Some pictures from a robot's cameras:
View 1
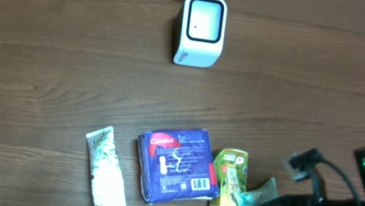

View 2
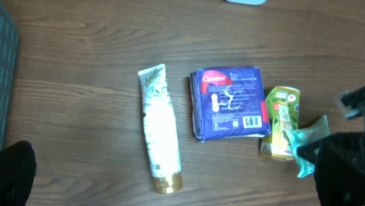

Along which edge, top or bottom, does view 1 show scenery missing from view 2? top
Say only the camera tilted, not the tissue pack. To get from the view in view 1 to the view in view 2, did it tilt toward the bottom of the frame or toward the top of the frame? toward the bottom of the frame
